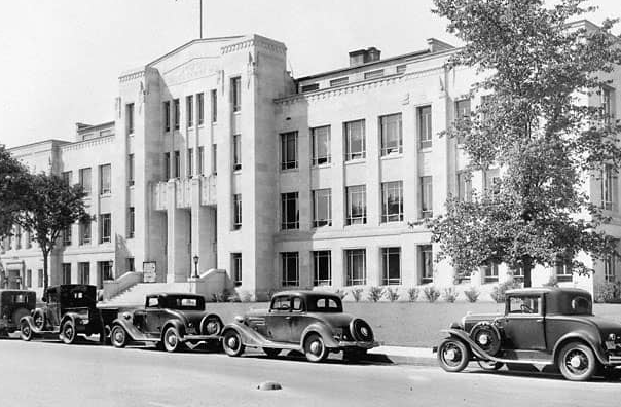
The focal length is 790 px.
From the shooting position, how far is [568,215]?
68.1 feet

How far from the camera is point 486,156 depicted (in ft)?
70.9

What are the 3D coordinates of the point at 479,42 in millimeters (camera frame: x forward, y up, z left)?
(20995, 4289, -4509)

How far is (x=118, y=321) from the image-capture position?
23.9m

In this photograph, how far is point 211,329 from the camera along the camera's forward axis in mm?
22242

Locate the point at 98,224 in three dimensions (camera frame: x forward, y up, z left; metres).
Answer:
(54.55, -1.46, 14.70)

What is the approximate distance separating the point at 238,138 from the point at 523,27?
27.2 m

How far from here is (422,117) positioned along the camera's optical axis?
39.2 m

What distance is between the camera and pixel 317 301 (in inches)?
789

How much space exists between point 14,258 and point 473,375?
4670cm

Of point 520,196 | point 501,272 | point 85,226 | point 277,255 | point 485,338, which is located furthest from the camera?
point 85,226

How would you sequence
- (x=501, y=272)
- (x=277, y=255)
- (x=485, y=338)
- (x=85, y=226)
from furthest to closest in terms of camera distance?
1. (x=85, y=226)
2. (x=277, y=255)
3. (x=501, y=272)
4. (x=485, y=338)

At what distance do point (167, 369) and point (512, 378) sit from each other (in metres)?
7.06

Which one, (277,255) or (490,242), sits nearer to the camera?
(490,242)

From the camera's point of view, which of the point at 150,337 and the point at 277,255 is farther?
the point at 277,255

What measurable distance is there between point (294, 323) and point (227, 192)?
86.1ft

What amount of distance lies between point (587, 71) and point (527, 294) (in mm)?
7431

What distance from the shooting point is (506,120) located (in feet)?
67.9

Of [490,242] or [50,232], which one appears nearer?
[490,242]

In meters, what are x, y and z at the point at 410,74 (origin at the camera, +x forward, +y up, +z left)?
(39.08, 6.40, -4.98)

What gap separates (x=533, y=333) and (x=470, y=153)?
24.1 feet

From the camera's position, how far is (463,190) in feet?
123

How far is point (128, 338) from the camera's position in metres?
24.1
